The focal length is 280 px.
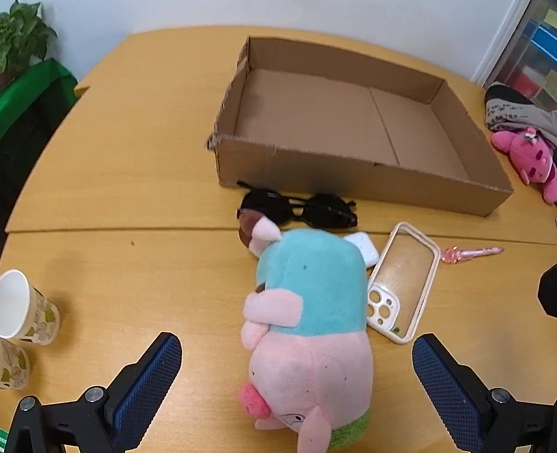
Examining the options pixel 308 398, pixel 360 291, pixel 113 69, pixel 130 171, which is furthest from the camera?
pixel 113 69

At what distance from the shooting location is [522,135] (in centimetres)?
39.2

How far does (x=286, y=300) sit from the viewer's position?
0.558ft

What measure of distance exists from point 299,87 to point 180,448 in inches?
18.87

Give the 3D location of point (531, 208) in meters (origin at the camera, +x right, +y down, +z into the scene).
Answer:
(0.479, -0.048, 0.368)

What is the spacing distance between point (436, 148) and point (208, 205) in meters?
0.352

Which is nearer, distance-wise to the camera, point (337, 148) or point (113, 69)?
point (337, 148)

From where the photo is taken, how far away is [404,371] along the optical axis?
0.203 meters

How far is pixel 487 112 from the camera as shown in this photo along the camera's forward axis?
1.636 ft

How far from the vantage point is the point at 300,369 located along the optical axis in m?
0.149

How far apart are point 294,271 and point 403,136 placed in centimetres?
31.7

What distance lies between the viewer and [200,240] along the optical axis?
0.823 ft

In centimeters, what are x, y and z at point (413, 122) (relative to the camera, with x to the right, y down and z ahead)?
(22.3, -18.2, 41.0)

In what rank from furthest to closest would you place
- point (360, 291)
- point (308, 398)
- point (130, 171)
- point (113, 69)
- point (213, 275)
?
point (113, 69), point (130, 171), point (213, 275), point (360, 291), point (308, 398)

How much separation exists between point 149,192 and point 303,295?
20.2 cm

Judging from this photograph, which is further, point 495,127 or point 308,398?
point 495,127

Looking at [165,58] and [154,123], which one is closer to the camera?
[154,123]

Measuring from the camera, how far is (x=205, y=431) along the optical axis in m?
0.164

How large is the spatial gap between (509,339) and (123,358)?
405 millimetres

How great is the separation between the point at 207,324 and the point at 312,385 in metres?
0.103

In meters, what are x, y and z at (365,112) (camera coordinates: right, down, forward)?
(0.132, -0.181, 0.396)

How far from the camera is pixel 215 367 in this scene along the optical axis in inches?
7.61

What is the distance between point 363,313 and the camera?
17.9cm
